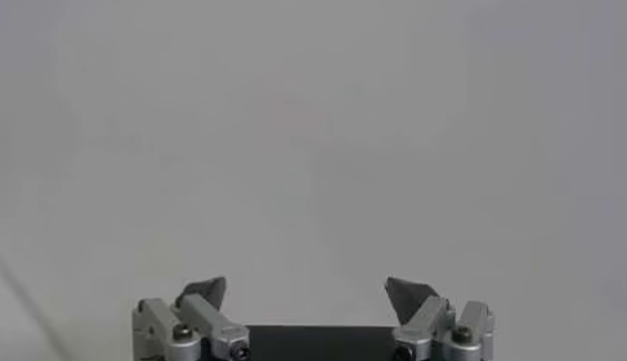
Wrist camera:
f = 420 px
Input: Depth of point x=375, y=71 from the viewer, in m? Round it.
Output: ~0.39m
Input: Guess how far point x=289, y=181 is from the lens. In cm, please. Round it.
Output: ~42cm
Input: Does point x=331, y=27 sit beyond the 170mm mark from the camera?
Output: Yes
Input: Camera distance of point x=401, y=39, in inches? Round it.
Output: ~15in
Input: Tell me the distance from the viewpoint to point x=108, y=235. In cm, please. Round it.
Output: ~56cm
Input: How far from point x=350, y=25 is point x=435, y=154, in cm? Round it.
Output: ~15cm
